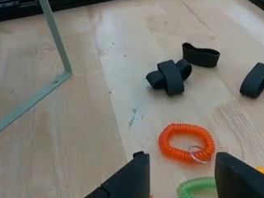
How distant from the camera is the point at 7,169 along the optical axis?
0.884 ft

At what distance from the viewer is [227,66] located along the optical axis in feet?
1.16

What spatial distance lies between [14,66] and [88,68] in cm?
11.8

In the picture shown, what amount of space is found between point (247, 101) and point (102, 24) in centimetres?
30.5

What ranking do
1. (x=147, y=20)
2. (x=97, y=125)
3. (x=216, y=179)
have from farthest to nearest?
(x=147, y=20) → (x=97, y=125) → (x=216, y=179)

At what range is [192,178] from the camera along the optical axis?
0.23 meters

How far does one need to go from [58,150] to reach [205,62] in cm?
21.4

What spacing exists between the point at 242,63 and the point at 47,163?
0.27 metres

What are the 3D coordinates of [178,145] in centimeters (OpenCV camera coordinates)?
(4.8, 4.7, 26.2)

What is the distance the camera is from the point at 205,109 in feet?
0.97

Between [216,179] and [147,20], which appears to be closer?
[216,179]

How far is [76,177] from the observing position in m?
0.25

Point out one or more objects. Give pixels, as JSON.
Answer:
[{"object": "orange ring", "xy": [185, 143]}]

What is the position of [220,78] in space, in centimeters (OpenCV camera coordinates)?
(11.4, -2.6, 33.5)

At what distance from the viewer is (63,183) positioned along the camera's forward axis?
0.25 m

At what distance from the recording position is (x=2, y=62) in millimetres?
435

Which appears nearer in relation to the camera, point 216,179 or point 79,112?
point 216,179

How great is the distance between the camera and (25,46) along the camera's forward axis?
1.531 ft
